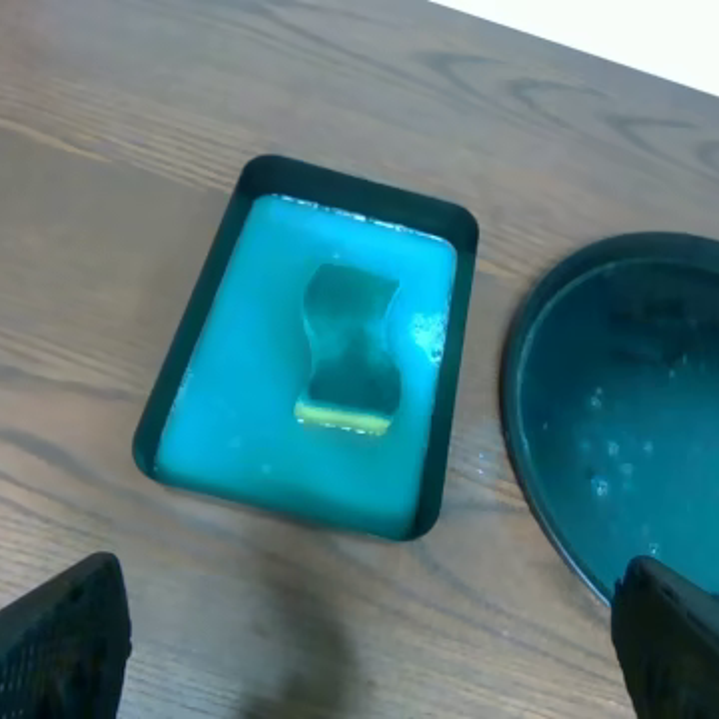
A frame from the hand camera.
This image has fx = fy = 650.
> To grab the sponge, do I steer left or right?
left
